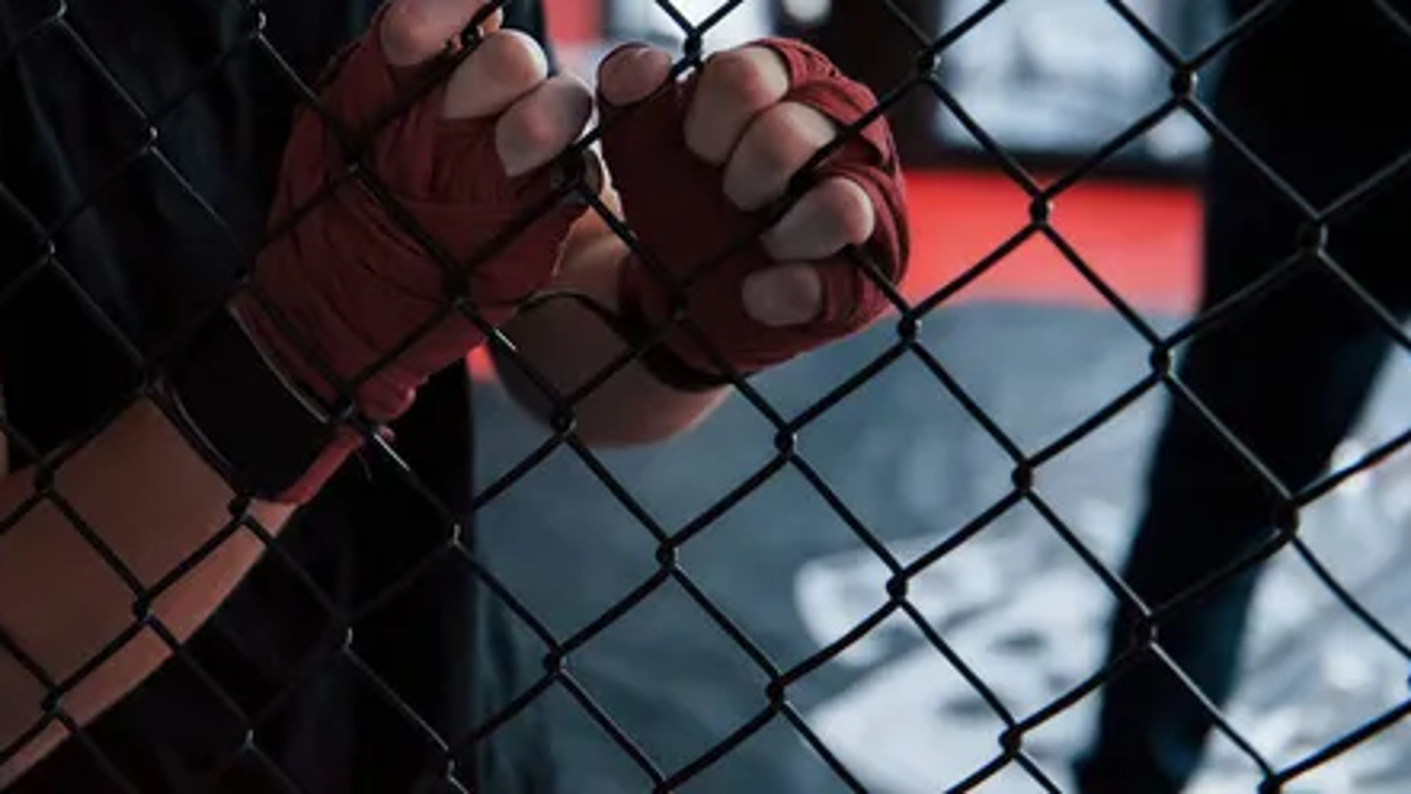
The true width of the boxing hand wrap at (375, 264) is 8.9 cm.
